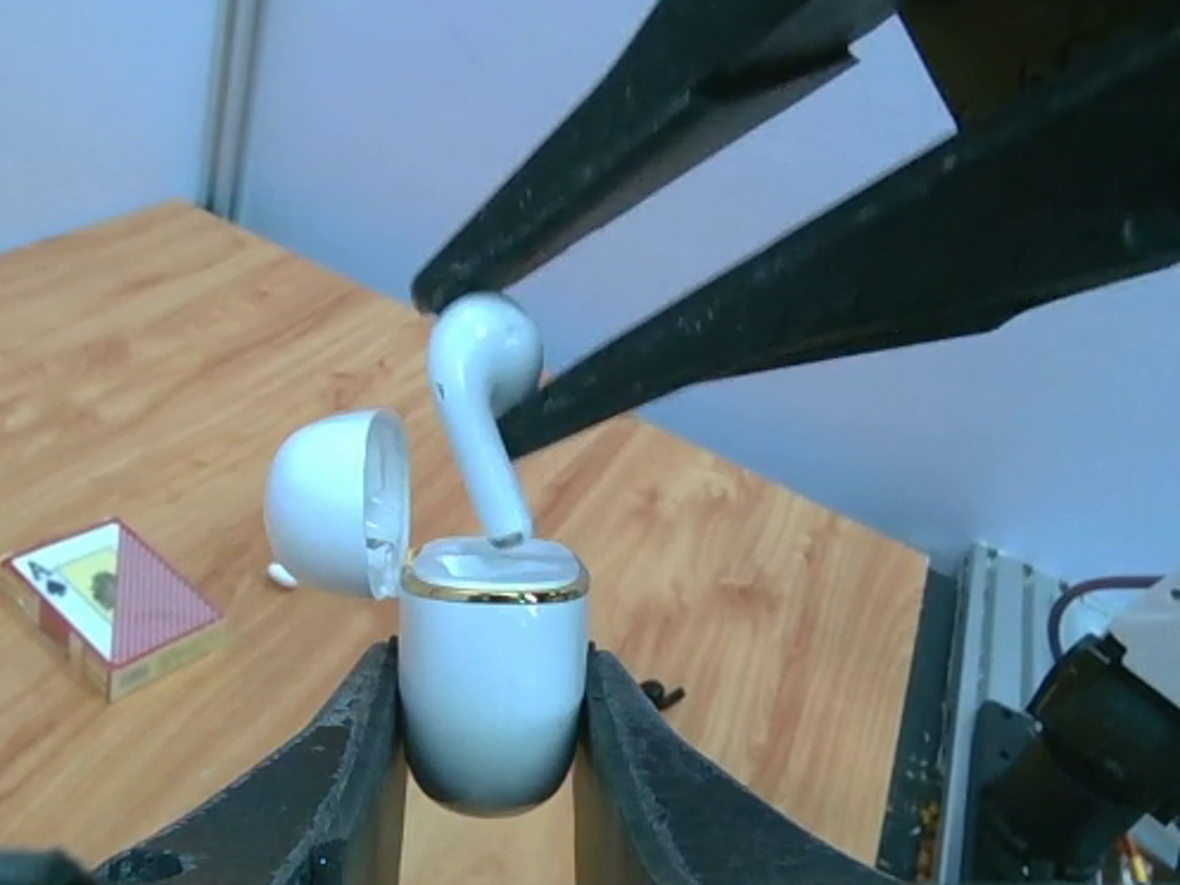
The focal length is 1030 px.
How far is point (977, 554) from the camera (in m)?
0.807
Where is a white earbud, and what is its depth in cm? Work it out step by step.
Pixel: (483, 361)
Opposite edges: (485, 295), (485, 535)
Apparent size = 535 − 295 = 240 px
Physical size ≈ 2.9 cm
Depth = focal length × physical size / apparent size = 1030 × 2.9 / 240 = 12.4 cm
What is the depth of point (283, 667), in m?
0.517
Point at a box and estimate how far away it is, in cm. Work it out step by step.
Pixel: (119, 610)
Opposite edges: (62, 651), (157, 556)
Apparent size = √((157 − 62)² + (651 − 556)²) = 134 px
Physical size ≈ 6.8 cm
Depth = focal length × physical size / apparent size = 1030 × 6.8 / 134 = 52.3 cm
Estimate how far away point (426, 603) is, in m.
0.114
